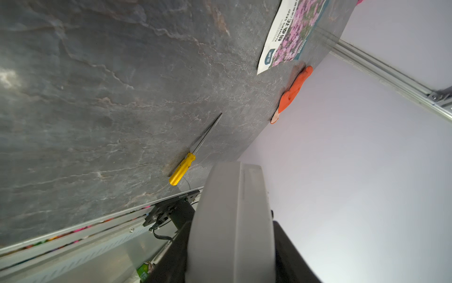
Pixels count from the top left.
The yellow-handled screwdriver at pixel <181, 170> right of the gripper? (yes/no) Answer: No.
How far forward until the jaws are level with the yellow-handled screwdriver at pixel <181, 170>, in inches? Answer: 7.2
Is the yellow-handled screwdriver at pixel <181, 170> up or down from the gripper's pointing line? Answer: down
